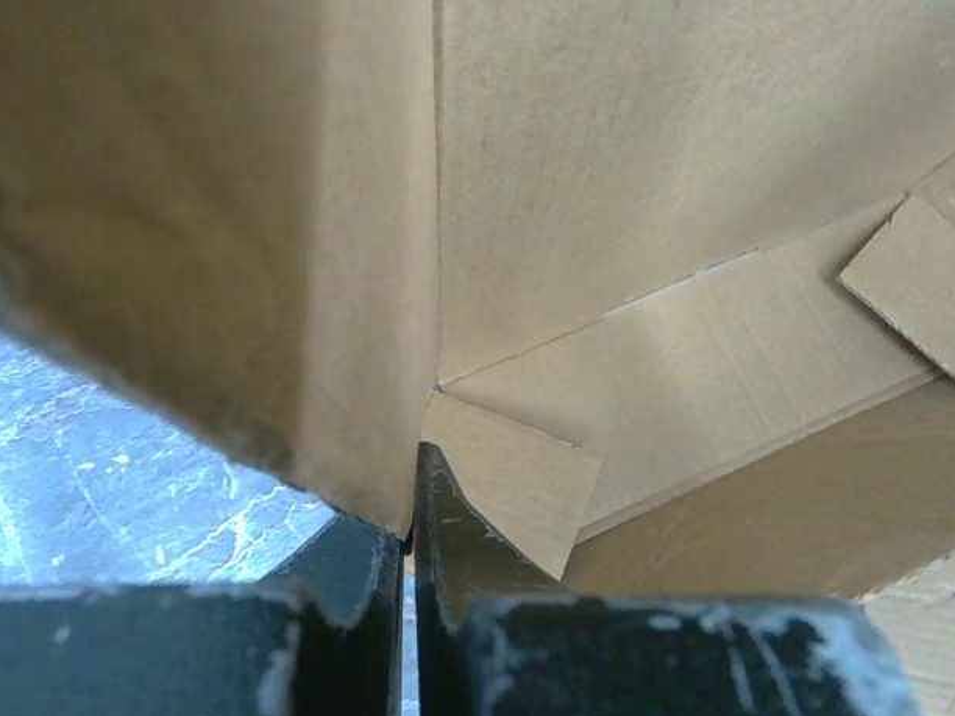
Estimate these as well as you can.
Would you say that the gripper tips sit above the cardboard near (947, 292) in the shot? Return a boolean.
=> False
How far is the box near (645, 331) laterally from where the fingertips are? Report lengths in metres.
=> 0.078 m right
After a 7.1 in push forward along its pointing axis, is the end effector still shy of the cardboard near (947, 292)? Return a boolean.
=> False
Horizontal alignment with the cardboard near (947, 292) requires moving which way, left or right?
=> Right
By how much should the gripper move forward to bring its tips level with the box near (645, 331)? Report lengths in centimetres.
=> Around 7.3 cm
